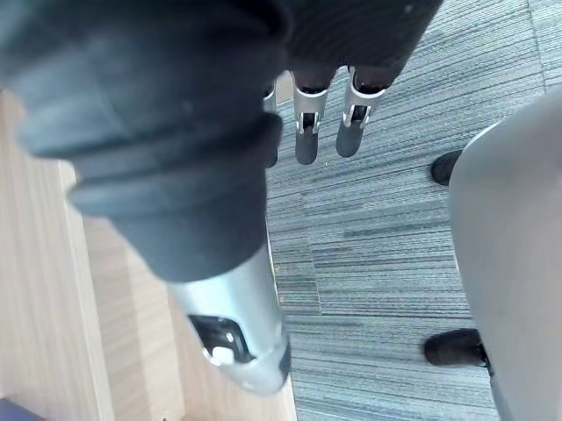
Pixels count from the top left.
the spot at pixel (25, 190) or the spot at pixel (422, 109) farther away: The spot at pixel (422, 109).
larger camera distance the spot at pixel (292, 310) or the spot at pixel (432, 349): The spot at pixel (292, 310).
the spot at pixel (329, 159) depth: 63.5 centimetres.
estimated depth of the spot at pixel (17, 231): 39.2 centimetres.
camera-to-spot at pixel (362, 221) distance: 61.1 centimetres.
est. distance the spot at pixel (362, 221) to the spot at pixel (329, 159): 16.6 centimetres.
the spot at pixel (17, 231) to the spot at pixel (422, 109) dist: 73.9 centimetres.
